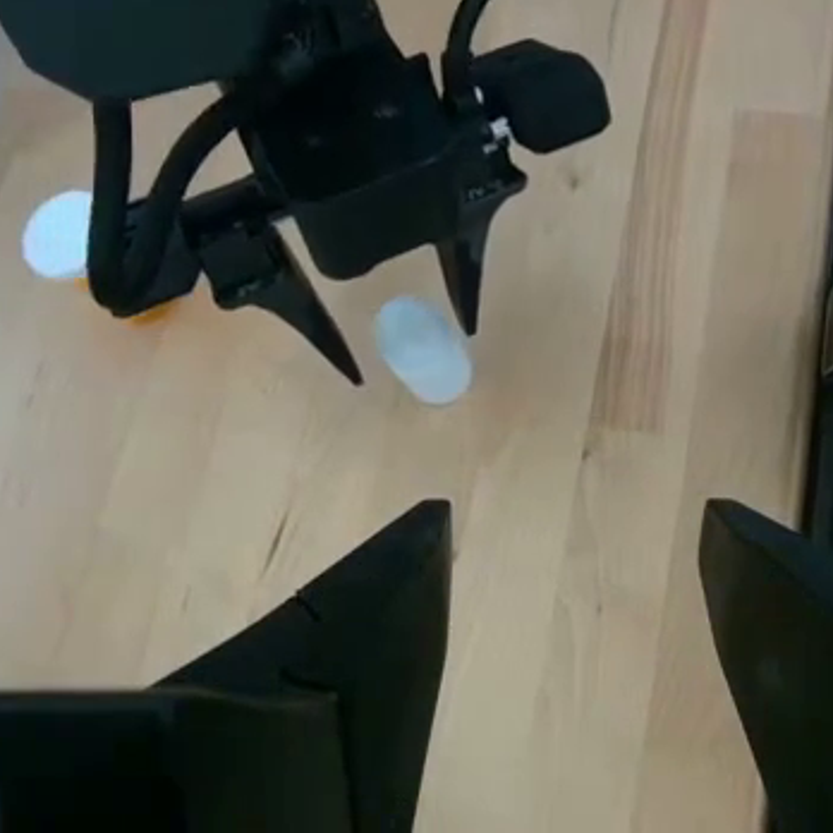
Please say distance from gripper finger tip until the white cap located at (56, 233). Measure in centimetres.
Roughly 35.8 centimetres
